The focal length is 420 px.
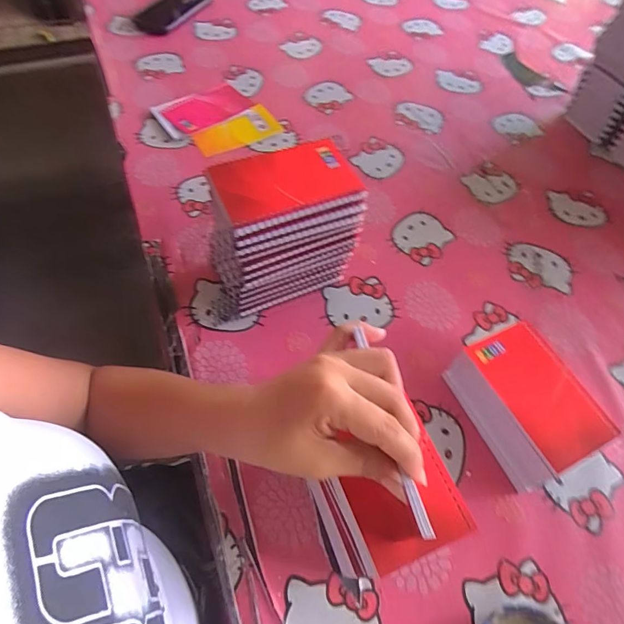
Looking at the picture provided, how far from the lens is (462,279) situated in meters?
0.522

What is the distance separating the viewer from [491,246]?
55.5 centimetres

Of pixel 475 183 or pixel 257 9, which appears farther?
pixel 257 9

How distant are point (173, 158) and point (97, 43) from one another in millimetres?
331

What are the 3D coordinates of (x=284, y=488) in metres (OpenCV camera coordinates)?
(-0.025, 0.163, 0.386)

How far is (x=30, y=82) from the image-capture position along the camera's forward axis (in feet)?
4.317

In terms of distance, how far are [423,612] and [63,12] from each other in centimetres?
172.1

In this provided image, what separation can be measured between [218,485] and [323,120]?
55.5 centimetres

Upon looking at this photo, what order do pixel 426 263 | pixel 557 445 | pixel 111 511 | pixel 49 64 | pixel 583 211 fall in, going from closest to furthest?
1. pixel 111 511
2. pixel 557 445
3. pixel 426 263
4. pixel 583 211
5. pixel 49 64

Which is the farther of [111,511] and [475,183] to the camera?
[475,183]

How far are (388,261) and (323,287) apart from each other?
97mm

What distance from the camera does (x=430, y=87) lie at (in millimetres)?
736

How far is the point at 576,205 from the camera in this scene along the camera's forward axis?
60.4 cm

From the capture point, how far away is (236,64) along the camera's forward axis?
72.5 cm

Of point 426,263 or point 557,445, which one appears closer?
point 557,445

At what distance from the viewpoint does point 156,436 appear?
0.296m

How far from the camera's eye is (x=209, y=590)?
449mm

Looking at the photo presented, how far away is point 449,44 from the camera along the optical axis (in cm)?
79.1

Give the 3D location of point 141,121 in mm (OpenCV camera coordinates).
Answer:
(-262, -292, 641)

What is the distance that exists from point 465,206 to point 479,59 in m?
0.392

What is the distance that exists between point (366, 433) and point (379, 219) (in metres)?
0.383

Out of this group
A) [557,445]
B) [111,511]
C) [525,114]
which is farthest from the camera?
[525,114]

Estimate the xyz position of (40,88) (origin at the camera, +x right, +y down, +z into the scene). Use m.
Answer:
(-0.864, -0.713, 1.327)
